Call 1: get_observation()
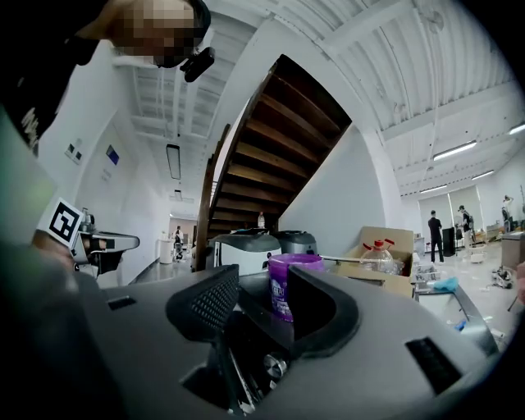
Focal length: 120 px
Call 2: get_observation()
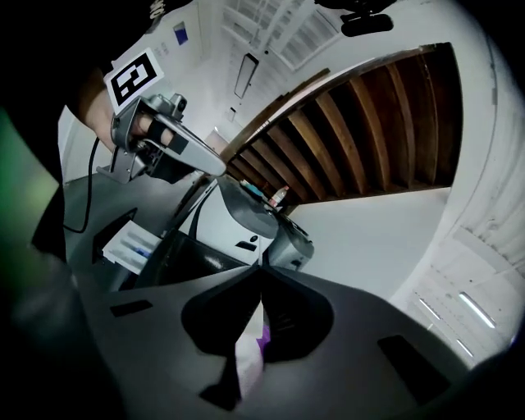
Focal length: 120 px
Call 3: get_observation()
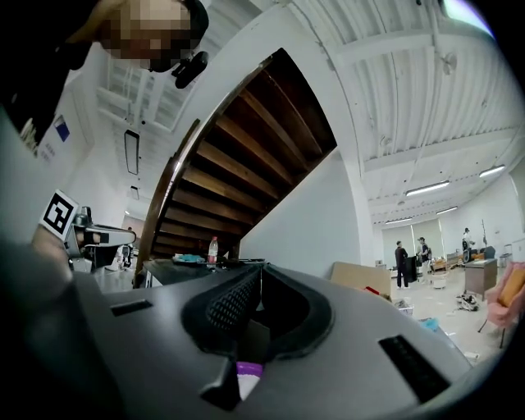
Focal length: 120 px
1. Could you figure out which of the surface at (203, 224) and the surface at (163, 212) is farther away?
the surface at (203, 224)
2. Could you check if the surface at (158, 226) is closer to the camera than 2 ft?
no
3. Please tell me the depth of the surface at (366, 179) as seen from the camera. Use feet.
6.2 ft
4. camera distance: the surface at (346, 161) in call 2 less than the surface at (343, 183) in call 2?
yes
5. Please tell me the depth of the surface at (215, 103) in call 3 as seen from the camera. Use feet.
2.9 ft
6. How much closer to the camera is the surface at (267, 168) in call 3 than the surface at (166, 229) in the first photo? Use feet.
9.9 ft
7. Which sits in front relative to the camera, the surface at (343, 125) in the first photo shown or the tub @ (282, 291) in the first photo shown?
the tub @ (282, 291) in the first photo shown
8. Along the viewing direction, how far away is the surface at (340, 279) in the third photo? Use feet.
3.0 ft
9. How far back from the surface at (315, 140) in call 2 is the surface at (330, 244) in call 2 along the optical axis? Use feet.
0.8 ft
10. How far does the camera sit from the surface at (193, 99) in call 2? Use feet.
6.0 ft
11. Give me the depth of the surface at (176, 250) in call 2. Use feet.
1.1 ft
